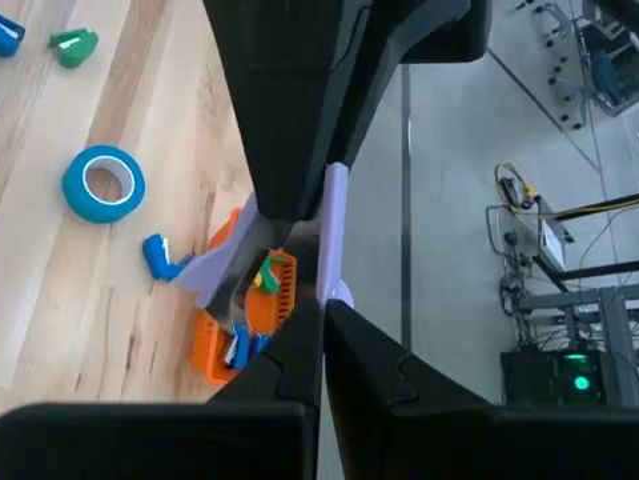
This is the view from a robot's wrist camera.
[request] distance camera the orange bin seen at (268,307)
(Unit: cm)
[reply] 45.6 centimetres
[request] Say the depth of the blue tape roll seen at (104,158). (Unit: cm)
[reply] 35.5 centimetres
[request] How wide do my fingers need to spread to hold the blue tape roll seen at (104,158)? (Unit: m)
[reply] 0.064 metres
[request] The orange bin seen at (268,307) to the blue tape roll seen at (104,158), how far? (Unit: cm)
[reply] 21.6 centimetres
